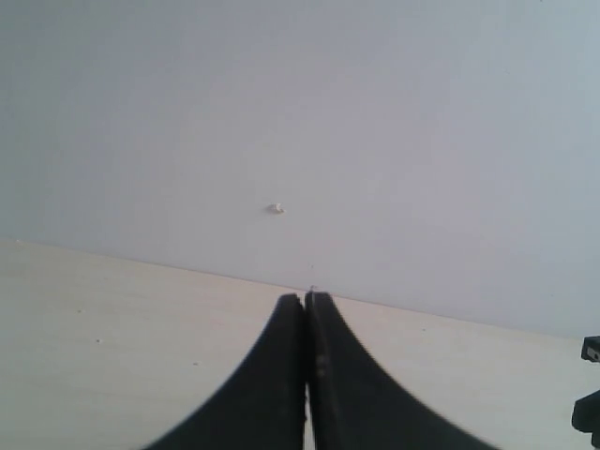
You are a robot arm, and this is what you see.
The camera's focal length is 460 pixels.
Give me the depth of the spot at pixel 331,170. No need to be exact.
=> Around 708 millimeters
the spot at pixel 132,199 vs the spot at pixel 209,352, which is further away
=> The spot at pixel 132,199
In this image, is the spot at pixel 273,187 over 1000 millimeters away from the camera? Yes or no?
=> No
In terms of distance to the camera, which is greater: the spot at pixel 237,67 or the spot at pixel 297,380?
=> The spot at pixel 237,67
